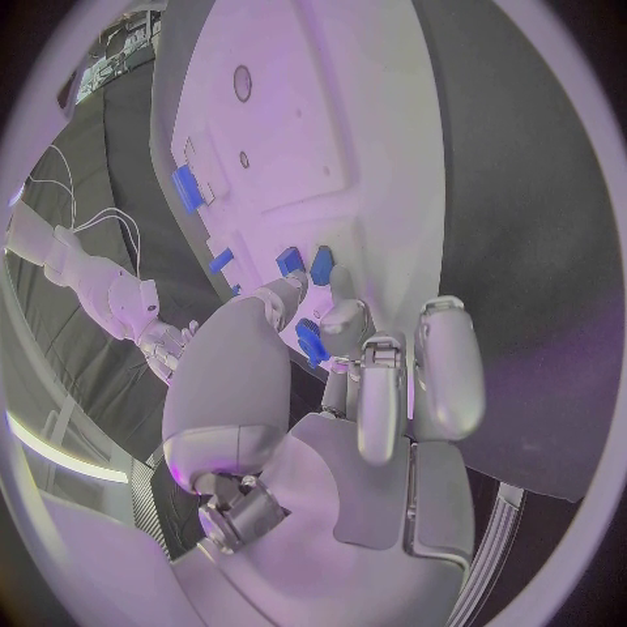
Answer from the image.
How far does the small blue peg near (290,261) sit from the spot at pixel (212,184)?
0.127 m
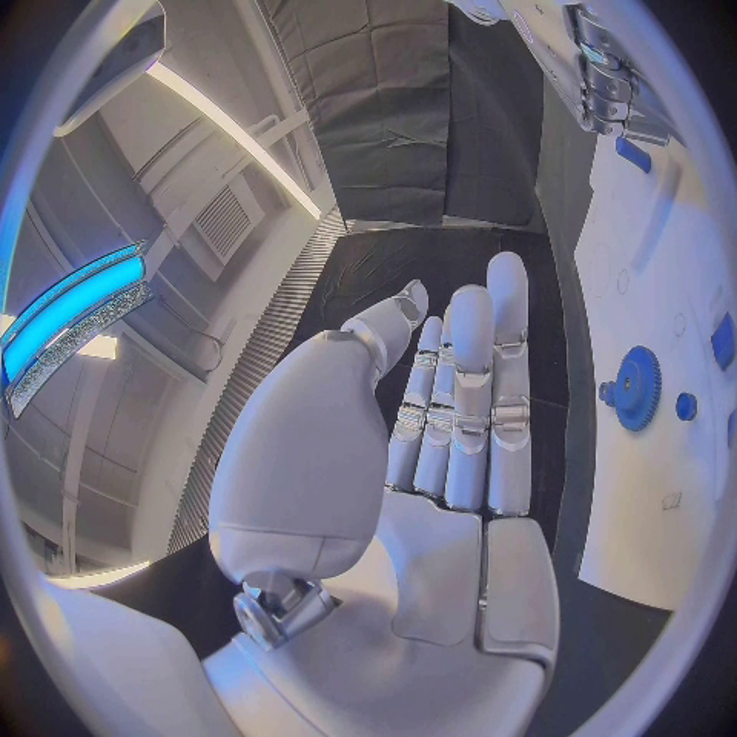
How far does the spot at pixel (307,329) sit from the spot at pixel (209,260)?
1.027 m
